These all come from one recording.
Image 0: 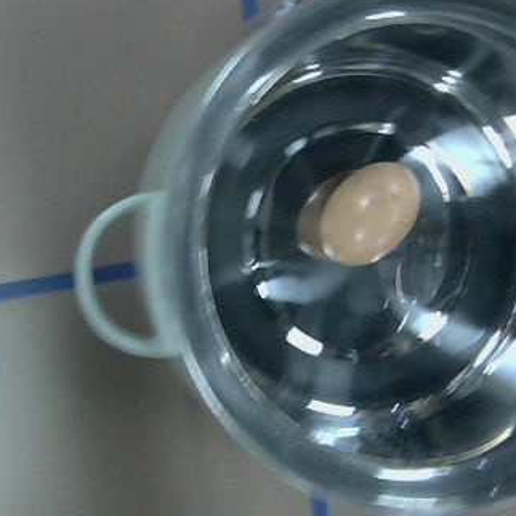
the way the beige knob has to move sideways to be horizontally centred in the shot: left.
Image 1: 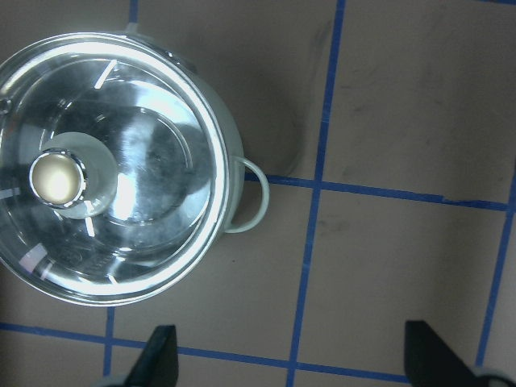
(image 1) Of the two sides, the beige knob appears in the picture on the left.
